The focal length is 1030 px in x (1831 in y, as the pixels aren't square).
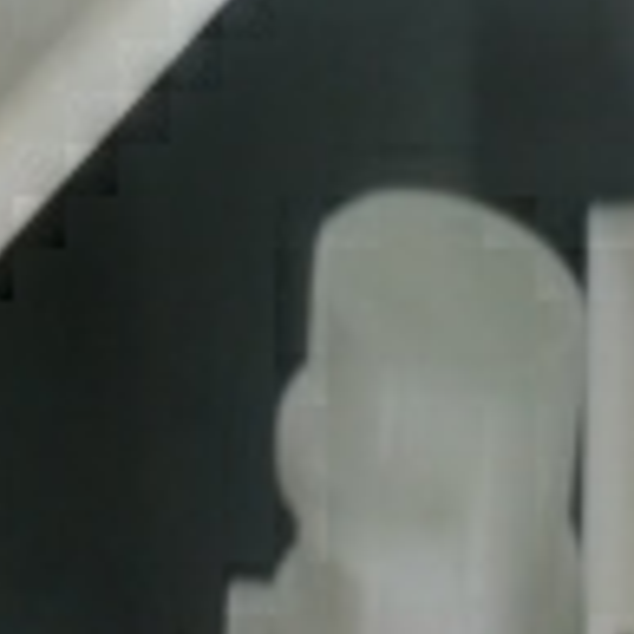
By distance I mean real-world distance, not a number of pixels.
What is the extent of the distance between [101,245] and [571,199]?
73 mm

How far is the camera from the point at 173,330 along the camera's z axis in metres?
0.161

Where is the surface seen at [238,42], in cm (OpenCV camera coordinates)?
(-1.2, -2.3, 15.1)

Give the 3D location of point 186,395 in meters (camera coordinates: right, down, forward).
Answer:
(-0.020, 0.007, 0.163)

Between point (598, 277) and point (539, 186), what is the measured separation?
0.039 ft

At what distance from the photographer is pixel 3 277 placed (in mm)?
157

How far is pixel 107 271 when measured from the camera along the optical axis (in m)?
0.158

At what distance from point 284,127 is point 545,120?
0.132ft

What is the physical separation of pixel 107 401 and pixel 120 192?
2.0 cm

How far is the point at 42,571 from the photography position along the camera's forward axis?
0.168 metres

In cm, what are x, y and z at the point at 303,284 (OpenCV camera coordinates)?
(-0.2, -0.3, 16.0)

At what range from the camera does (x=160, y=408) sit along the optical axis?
16.3cm

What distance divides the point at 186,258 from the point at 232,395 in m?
0.015

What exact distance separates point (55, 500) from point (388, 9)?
0.224 ft

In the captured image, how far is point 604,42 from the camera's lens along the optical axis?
0.506ft

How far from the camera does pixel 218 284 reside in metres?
0.159

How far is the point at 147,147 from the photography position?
154 mm

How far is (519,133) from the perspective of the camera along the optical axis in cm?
15.7
